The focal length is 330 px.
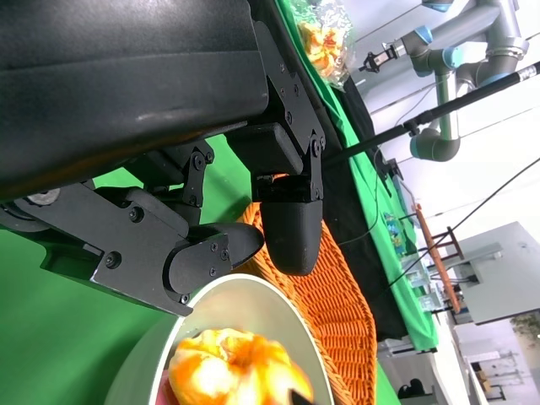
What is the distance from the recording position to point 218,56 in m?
0.069

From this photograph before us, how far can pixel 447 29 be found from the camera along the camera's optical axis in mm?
1321

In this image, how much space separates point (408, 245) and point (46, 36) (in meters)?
1.296

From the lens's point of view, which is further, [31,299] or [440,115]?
[440,115]

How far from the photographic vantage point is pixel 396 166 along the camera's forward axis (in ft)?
5.609

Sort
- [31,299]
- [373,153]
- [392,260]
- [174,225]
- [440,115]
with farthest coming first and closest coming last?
[373,153], [392,260], [440,115], [31,299], [174,225]

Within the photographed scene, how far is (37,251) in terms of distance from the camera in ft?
0.724

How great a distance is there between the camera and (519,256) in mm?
1323

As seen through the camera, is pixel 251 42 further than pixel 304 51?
No

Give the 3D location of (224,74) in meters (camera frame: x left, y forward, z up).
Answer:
(0.011, 0.070, 0.027)

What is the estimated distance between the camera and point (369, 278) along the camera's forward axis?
3.115ft

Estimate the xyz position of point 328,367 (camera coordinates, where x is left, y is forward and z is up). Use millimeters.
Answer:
(-52, 328, -164)

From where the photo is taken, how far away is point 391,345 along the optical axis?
1.027 metres

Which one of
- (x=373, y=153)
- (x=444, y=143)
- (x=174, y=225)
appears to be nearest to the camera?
(x=174, y=225)

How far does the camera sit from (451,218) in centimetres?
189.9

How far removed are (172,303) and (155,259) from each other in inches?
0.59

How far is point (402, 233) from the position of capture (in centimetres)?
107.1

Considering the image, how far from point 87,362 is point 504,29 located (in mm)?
1665

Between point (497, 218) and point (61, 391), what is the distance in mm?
2140

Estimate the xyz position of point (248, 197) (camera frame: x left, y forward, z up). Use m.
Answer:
(0.040, 0.479, 0.008)

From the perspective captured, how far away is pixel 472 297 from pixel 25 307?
153.7 centimetres
